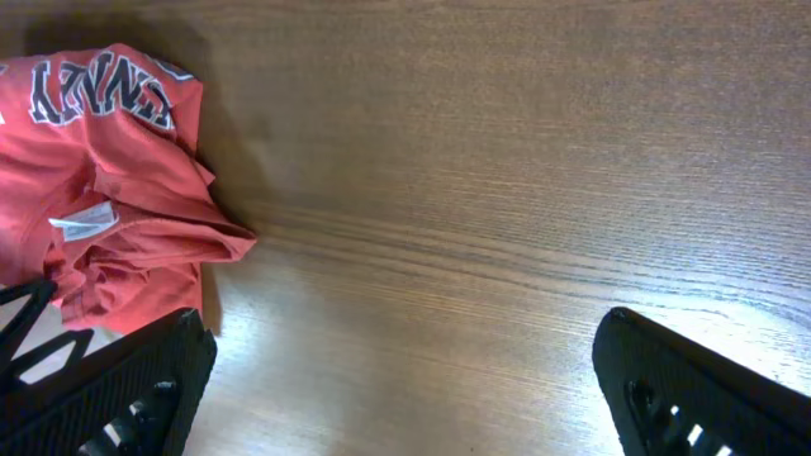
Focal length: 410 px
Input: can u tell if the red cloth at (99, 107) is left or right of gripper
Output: Left.
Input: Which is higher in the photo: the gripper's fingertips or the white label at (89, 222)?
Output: The white label at (89, 222) is higher in the photo.
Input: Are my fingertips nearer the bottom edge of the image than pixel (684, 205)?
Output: Yes.
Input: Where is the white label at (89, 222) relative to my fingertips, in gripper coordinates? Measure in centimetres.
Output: The fingertips will meet the white label at (89, 222) after a gripper-frame move of 23.3 cm left, 5.1 cm down and 20.2 cm forward.
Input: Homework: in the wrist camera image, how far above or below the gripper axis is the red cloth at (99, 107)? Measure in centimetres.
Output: About 2.9 cm up.
